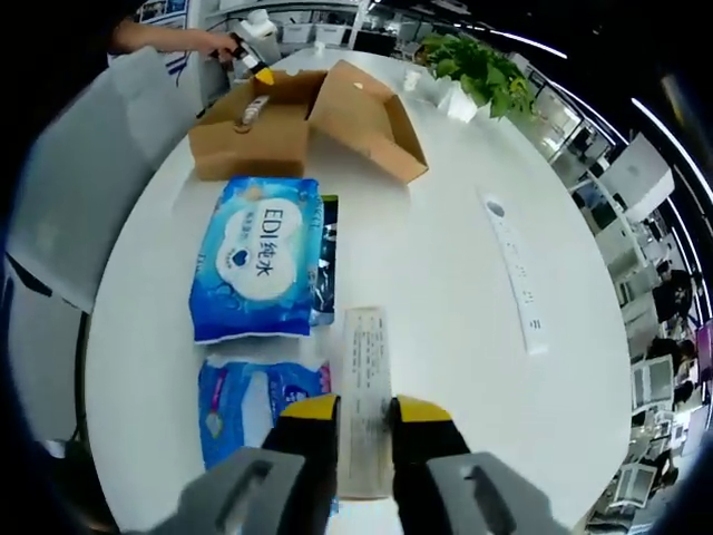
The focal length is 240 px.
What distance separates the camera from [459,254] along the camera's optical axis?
0.283m

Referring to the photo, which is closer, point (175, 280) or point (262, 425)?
point (262, 425)

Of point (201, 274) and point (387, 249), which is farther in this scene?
point (387, 249)

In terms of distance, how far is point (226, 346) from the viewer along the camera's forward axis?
17.6 centimetres

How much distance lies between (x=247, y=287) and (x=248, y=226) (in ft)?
0.204

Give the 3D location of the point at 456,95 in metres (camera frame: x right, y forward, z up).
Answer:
(0.264, 0.483, 0.564)

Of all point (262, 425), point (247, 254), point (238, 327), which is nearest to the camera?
point (262, 425)

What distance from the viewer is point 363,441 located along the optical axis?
9.6 centimetres

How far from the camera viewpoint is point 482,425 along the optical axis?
0.639ft

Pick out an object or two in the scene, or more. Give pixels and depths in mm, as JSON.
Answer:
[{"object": "narrow white printed paper strip", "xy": [365, 380], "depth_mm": 119}, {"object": "long white power strip", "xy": [515, 273], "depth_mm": 298}]

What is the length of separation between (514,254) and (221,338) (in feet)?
1.274

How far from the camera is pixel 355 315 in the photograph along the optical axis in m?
0.154

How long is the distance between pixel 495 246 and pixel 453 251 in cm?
8.6

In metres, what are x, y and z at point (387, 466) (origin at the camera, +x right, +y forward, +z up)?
(0.010, 0.090, -0.088)

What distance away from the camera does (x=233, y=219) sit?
0.193 m

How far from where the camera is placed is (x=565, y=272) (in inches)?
13.63

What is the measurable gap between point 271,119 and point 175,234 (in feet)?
0.949

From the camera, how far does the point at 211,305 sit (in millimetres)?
154
